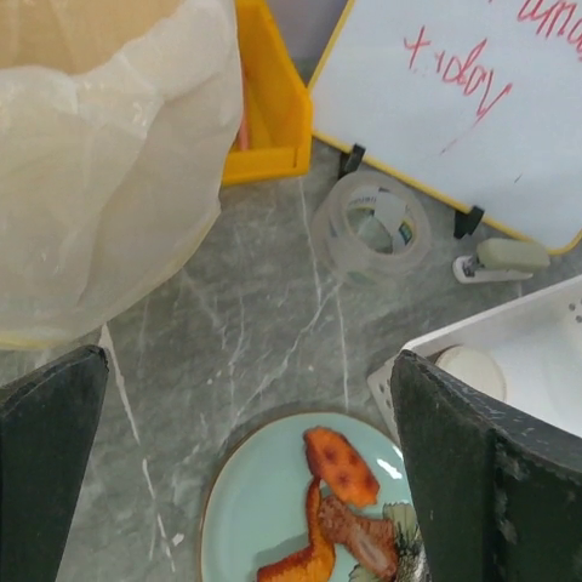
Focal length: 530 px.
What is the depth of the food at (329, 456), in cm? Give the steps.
Real size ≈ 7.6 cm
Edge pixels: (308, 429), (368, 505)
Size in the image = sqrt((368 - 308)^2 + (505 - 429)^2) = 97 px
Distance from the camera = focal length * real size / size in the image = 530 * 7.6 / 97 = 41.5 cm
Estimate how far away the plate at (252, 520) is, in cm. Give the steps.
Real size ≈ 8.6 cm
Edge pixels: (258, 429), (306, 527)
Size in the image = sqrt((306 - 258)^2 + (527 - 429)^2) = 109 px
Distance from the camera = focal length * real size / size in the image = 530 * 8.6 / 109 = 41.8 cm
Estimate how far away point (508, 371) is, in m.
0.54
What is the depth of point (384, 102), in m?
0.53
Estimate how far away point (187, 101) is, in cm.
26.2
